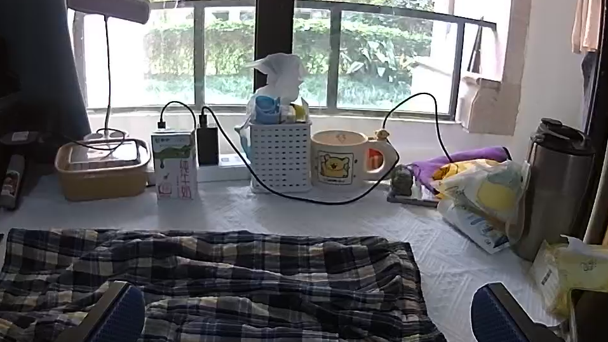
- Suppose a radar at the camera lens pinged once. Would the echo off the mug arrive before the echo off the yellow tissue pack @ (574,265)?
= no
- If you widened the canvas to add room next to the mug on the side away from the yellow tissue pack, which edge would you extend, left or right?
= left
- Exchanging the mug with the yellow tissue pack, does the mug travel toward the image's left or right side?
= right
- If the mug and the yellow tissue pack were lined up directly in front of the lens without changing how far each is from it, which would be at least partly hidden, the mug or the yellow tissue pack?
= the mug
